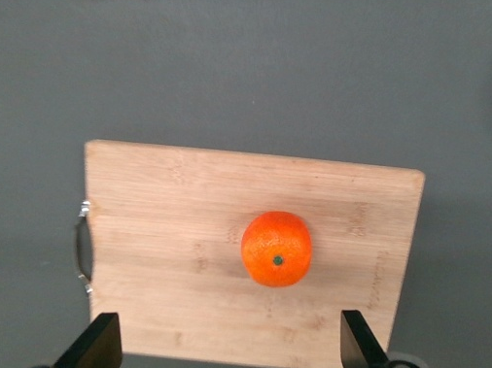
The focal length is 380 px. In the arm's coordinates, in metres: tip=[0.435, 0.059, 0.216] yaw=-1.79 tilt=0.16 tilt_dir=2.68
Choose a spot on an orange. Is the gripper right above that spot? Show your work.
Orange: pixel (275, 247)
Where the gripper would land: (253, 204)
Gap right in the picture ≈ 0.021 m
Gap up in the picture ≈ -0.023 m
Picture right, in the arm's axes = (cos(yaw), sin(yaw)) = (cos(-1.79), sin(-1.79)) = (-0.217, -0.976)
Picture up, in the arm's axes = (-sin(yaw), cos(yaw)) = (0.976, -0.217)
Move = gap right · picture right + gap up · picture up = 0.021 · (-0.217, -0.976) + (-0.023) · (0.976, -0.217) = (-0.027, -0.016) m
Goal = tip + move = (0.435, 0.059) + (-0.027, -0.016) = (0.408, 0.043) m
Length of the move = √((-0.027)² + (-0.016)²) = 0.031 m
Lined up (within 0.02 m)? 0.031 ≥ 0.02, so no
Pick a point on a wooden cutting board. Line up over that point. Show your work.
Wooden cutting board: pixel (171, 213)
Where the gripper would land: (253, 204)
Gap right in the picture ≈ -0.082 m
Gap up in the picture ≈ -0.008 m
Picture right, in the arm's axes = (cos(yaw), sin(yaw)) = (cos(-1.79), sin(-1.79)) = (-0.217, -0.976)
Picture up, in the arm's axes = (-sin(yaw), cos(yaw)) = (0.976, -0.217)
Move = gap right · picture right + gap up · picture up = -0.082 · (-0.217, -0.976) + (-0.008) · (0.976, -0.217) = (0.010, 0.082) m
Goal = tip + move = (0.435, 0.059) + (0.010, 0.082) = (0.445, 0.141) m
Length of the move = √(0.010² + 0.082²) = 0.083 m
Lined up before moving (within 0.02 m)? 0.083 ≥ 0.02, so no
